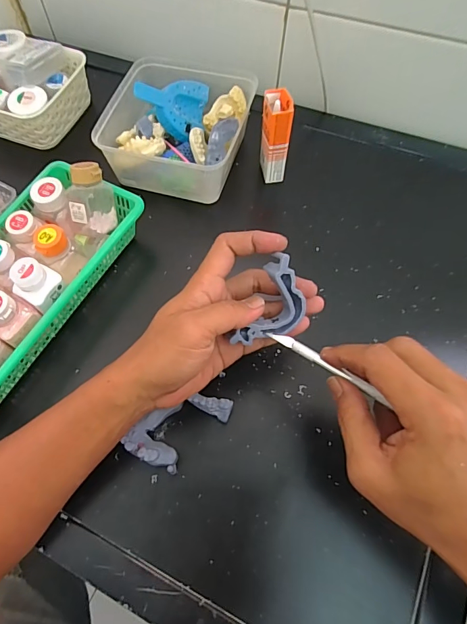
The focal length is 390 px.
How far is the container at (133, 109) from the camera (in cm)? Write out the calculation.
Edge pixels: (101, 114), (240, 146)
Physical size ~ 17.6 cm
Apparent size = sqrt((240 - 101)**2 + (146 - 114)**2) = 143 px
Distance from the camera = focal length * physical size / apparent size = 390 * 17.6 / 143 = 48.0 cm
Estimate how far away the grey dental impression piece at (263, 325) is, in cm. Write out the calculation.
Edge pixels: (287, 253), (244, 345)
Physical size ~ 8.3 cm
Apparent size = sqrt((287 - 244)**2 + (345 - 253)**2) = 102 px
Distance from the camera = focal length * physical size / apparent size = 390 * 8.3 / 102 = 31.7 cm
